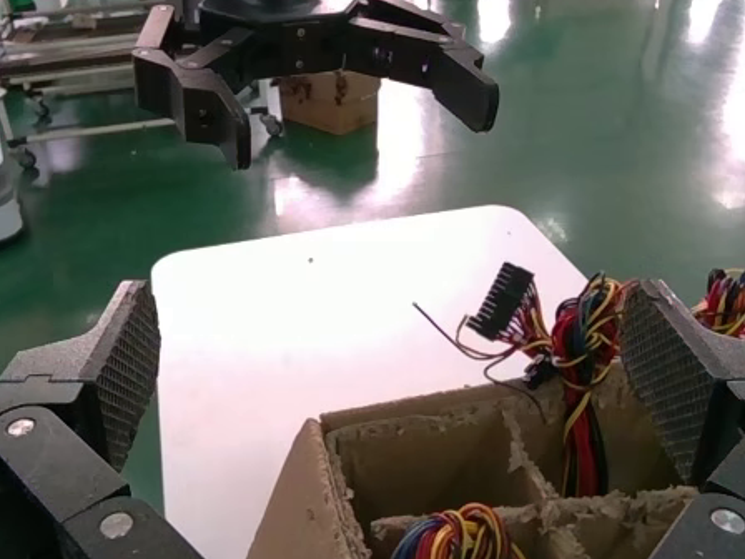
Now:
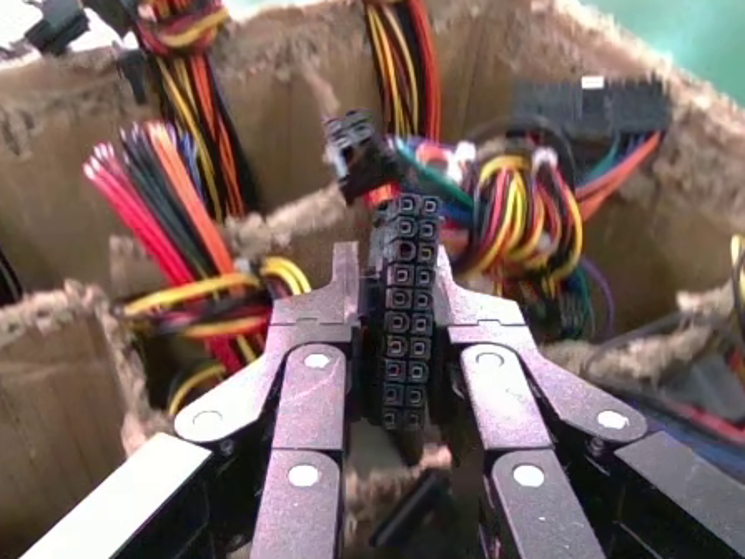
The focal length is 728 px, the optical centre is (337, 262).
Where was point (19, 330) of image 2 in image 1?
[671, 502]
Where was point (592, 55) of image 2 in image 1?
out of view
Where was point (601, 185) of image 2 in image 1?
out of view
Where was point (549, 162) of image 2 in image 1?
out of view
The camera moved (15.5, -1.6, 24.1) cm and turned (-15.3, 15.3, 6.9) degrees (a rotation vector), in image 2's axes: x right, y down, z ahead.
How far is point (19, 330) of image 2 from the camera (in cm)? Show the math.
Same point in image 1: (671, 502)
Lens distortion: small
Without the rotation = (671, 502) rotated by (15.3, -15.3, -6.9) degrees = (459, 263)
Shift in x = 459 − 19 = 440 px
Pixels from centre = 459 − 337 = 122 px
Depth = (focal length × move right − pixels from centre × move ahead) ÷ shift = (728 × 15.5 − 122 × 24.1) ÷ 440 = (11284 − 2940.2) ÷ 440 = 8343.8 ÷ 440 = 19.0 cm
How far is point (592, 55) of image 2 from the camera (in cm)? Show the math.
Same point in image 1: out of view, so can't triangulate
Depth by eye ≈ 25.7 cm
